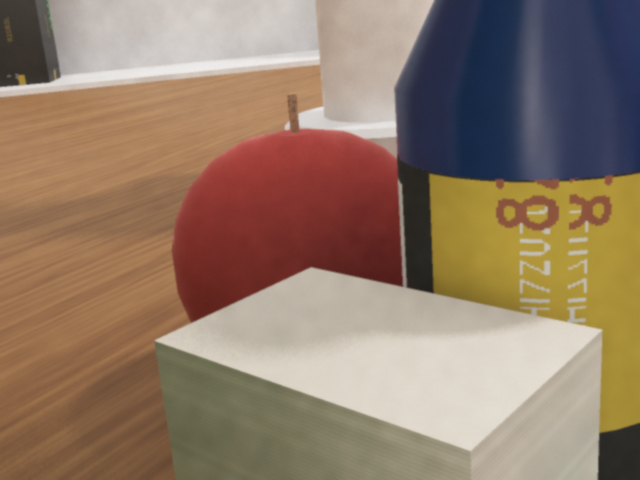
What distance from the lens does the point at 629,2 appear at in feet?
0.401

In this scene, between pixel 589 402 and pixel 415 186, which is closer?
pixel 589 402

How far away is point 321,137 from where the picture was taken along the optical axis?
0.207 metres

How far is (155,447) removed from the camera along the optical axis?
196mm

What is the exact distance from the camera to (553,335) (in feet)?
0.377

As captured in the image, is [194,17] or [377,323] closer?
[377,323]

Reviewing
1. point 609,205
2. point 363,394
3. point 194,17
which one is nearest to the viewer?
point 363,394

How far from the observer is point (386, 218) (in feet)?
0.637

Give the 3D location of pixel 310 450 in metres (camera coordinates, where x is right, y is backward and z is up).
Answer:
(-0.001, -0.107, -0.028)

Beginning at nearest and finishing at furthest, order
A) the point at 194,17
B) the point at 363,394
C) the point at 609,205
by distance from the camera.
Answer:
the point at 363,394 → the point at 609,205 → the point at 194,17

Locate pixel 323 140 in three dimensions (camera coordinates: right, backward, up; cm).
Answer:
(0.1, -20.5, 2.6)

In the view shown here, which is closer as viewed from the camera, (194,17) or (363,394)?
(363,394)

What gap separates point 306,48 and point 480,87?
1.182 m

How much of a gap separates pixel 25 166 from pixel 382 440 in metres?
0.517

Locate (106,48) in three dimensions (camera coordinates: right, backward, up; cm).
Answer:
(-32.1, -119.9, 28.8)

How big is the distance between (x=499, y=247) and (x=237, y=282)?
3.14 inches

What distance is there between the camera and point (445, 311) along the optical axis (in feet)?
0.414

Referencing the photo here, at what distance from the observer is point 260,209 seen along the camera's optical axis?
0.190m

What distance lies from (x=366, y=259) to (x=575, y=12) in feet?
0.278

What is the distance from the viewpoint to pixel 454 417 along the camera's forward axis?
0.096 meters

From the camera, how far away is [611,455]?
0.449 feet

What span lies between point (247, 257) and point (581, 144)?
0.300 feet

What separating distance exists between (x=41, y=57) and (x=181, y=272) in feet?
3.183
